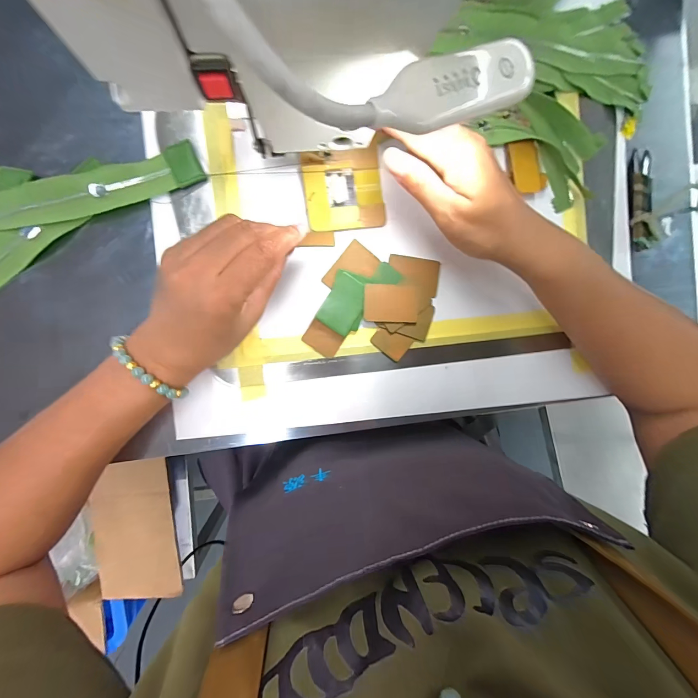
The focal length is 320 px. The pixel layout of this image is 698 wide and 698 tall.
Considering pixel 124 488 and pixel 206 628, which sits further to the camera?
pixel 124 488

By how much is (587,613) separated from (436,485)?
0.096m

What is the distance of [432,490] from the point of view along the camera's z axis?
0.224m

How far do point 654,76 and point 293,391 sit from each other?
0.571m

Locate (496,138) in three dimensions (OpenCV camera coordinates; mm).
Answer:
(140, -200, 301)

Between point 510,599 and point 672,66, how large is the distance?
1.874 feet

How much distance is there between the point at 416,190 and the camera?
0.231 meters

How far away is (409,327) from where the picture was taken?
0.303 metres

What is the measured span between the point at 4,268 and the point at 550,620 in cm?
45.8

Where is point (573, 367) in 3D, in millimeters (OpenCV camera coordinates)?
(234, 19, 331)

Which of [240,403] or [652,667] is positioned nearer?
[652,667]

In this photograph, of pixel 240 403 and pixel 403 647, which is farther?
pixel 240 403

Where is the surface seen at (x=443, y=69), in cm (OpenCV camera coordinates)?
(4.3, -12.8, 14.5)

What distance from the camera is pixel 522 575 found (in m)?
0.182

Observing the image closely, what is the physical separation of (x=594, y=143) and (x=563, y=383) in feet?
0.773

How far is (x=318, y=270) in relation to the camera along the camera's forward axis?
29.4 cm

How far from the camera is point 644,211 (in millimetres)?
317

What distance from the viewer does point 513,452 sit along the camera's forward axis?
67.4 cm

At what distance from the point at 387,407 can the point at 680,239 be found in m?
0.365

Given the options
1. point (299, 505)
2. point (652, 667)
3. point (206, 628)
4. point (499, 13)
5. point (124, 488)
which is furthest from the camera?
point (124, 488)

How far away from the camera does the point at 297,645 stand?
0.163 metres

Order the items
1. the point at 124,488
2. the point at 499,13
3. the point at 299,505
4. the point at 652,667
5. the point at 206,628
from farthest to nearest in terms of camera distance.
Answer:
the point at 124,488 > the point at 499,13 > the point at 299,505 > the point at 206,628 > the point at 652,667

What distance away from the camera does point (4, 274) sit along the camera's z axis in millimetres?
267
